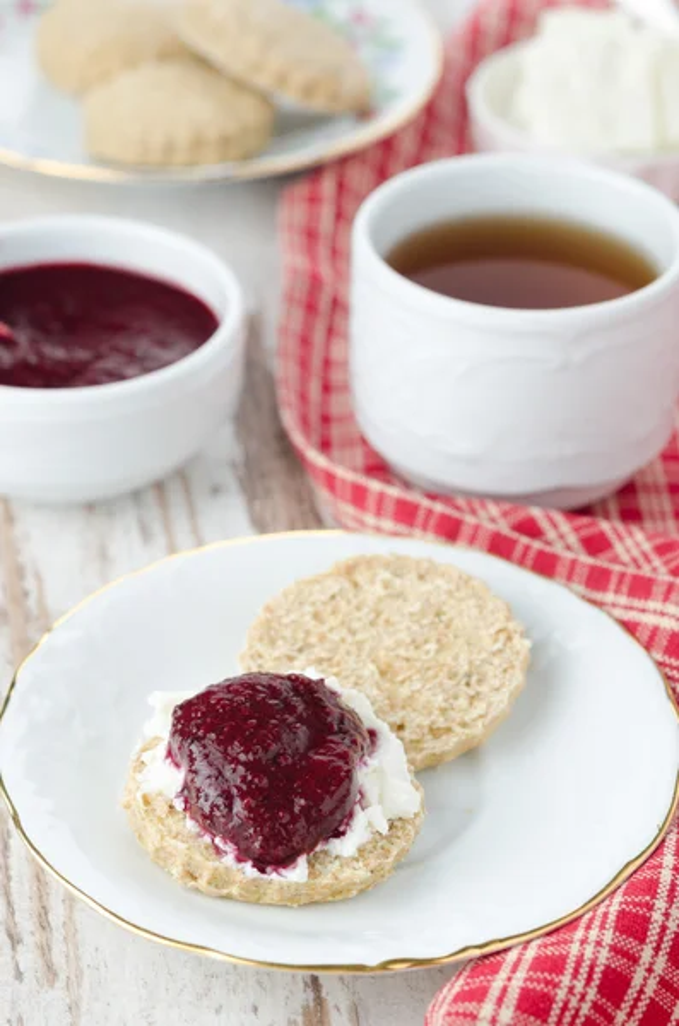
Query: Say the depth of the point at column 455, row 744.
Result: The distance between the lens and the point at column 455, row 744 is 498 millimeters.
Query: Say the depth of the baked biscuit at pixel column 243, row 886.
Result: The distance between the lens and the baked biscuit at pixel column 243, row 886 is 456 millimeters.
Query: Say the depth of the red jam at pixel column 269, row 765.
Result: The distance between the lens and the red jam at pixel column 269, row 765 is 463 millimeters.
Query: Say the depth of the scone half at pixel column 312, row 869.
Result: The distance between the lens and the scone half at pixel column 312, row 869 is 460 millimeters.
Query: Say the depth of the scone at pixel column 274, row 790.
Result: The distance between the lens and the scone at pixel column 274, row 790 is 460 millimeters.
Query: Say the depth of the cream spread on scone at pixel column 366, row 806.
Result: The distance between the lens and the cream spread on scone at pixel column 366, row 806 is 471 millimeters.
